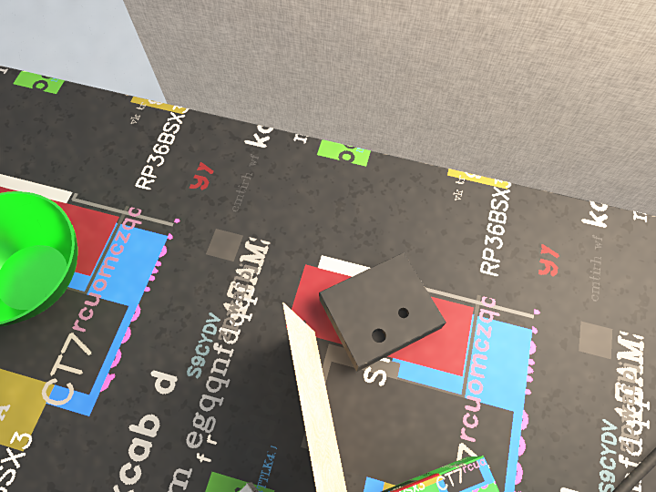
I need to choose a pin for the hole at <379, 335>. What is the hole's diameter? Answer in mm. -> 9 millimeters
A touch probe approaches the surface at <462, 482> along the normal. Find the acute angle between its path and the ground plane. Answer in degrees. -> 90°
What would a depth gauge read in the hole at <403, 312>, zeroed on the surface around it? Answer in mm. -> 6 millimeters
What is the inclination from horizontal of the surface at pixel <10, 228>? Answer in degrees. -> 58°
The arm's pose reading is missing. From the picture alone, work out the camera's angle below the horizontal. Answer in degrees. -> 66°
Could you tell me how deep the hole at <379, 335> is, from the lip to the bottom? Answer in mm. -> 6 millimeters
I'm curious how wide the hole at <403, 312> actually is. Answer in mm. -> 7 millimeters
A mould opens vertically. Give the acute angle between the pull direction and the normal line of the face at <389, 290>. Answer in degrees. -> 0°
